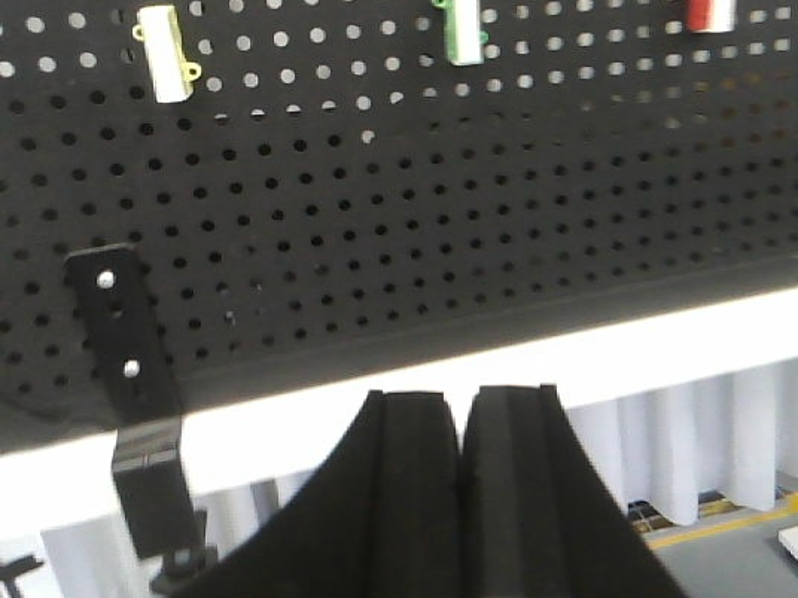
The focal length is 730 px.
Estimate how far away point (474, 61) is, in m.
0.32
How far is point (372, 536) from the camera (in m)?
0.08
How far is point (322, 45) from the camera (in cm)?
32.2
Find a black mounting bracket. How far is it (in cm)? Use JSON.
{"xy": [107, 281], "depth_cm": 33.1}
